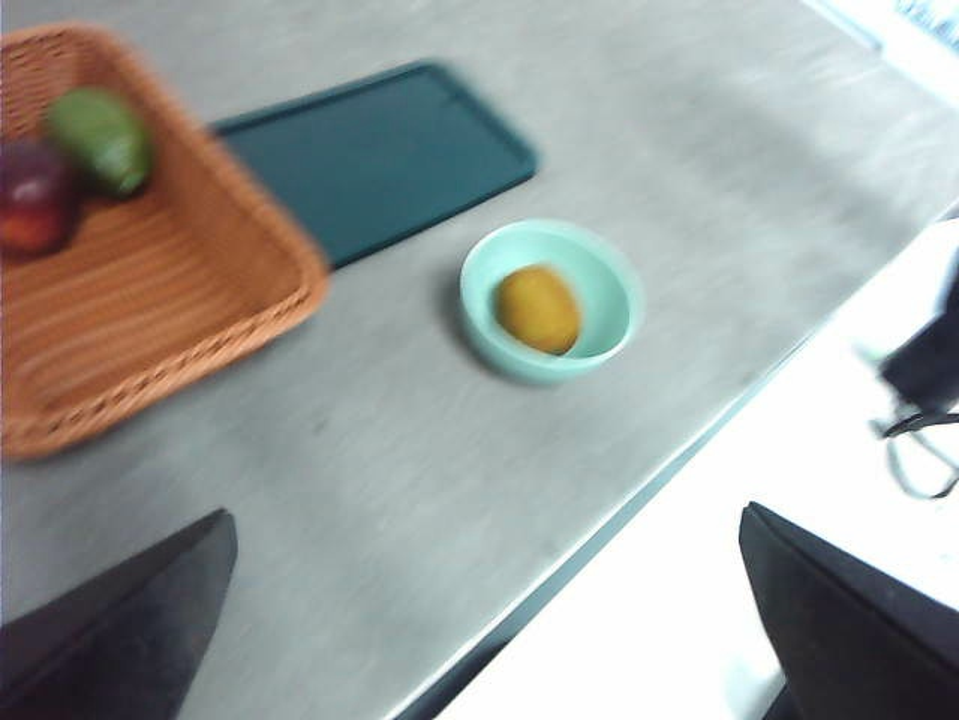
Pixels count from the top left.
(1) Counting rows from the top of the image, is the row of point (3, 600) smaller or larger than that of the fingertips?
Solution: larger
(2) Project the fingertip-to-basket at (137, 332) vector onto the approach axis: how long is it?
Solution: 28.7 centimetres
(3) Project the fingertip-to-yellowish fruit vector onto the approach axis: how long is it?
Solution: 33.2 centimetres
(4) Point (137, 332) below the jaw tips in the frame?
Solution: no
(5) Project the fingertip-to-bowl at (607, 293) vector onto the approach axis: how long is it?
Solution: 37.0 centimetres
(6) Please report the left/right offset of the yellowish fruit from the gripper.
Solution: right: 3.1 centimetres
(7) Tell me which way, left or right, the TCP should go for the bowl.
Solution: right
